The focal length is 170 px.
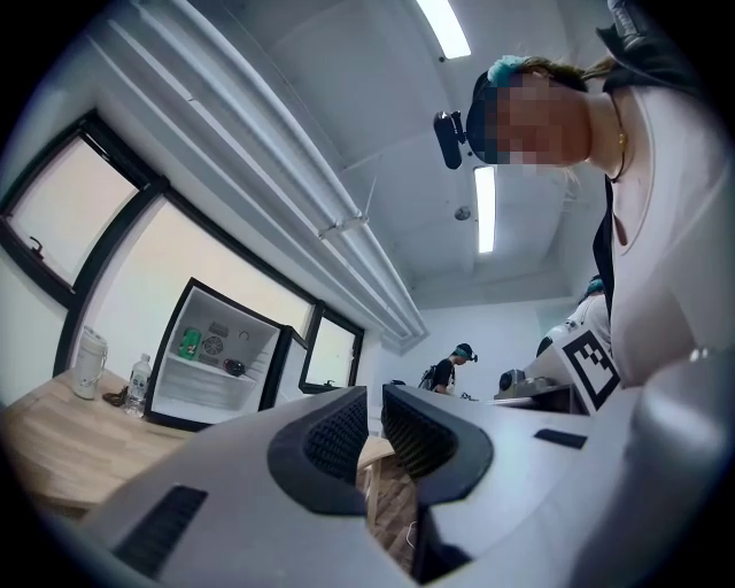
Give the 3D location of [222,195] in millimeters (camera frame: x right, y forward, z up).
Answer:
(-877, 764, 600)

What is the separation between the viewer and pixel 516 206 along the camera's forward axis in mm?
1859

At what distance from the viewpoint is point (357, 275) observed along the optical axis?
5.695ft

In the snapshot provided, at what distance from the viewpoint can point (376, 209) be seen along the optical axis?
7.857ft

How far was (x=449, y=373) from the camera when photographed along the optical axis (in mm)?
1447

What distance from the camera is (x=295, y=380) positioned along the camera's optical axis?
2.792ft

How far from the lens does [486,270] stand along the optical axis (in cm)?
309.9

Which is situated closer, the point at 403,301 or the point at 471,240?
the point at 403,301

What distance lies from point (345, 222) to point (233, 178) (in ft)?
2.65

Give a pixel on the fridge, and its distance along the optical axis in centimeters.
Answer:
(218, 356), 59.1 centimeters

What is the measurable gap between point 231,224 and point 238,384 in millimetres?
1005

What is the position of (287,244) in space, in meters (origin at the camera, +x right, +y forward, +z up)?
(-0.615, 1.211, 0.394)

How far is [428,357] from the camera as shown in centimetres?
281.3

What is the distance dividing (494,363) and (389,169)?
315.7 centimetres

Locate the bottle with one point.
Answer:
(138, 383)

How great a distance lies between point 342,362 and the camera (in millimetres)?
2058

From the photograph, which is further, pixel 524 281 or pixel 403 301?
pixel 524 281

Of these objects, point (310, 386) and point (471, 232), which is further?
point (471, 232)

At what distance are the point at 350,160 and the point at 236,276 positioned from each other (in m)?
1.78
